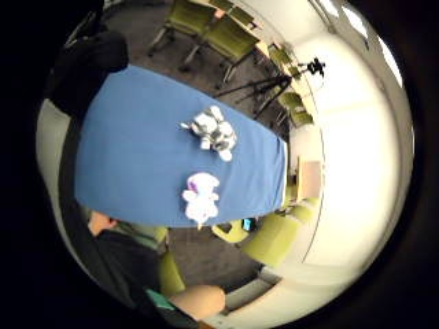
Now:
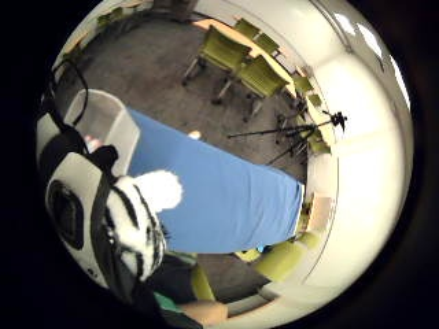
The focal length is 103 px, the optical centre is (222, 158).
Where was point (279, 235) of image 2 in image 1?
[263, 201]
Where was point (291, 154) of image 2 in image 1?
[271, 125]
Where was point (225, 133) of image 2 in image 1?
hidden
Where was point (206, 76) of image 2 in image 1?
[174, 46]
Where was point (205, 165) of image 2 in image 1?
[141, 88]
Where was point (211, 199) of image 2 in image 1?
[146, 129]
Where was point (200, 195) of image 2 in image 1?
[130, 122]
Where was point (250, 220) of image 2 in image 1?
[214, 169]
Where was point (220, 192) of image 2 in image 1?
[159, 120]
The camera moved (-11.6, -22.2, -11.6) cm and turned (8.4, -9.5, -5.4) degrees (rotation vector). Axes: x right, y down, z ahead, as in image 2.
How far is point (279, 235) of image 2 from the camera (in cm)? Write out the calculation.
Same point in image 1: (263, 201)
Lens distortion: too large to triangulate
Estimated depth ≈ 57.2 cm
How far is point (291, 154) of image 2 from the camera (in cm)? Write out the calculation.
Same point in image 1: (271, 125)
Lens distortion: too large to triangulate
Estimated depth ≈ 212.6 cm
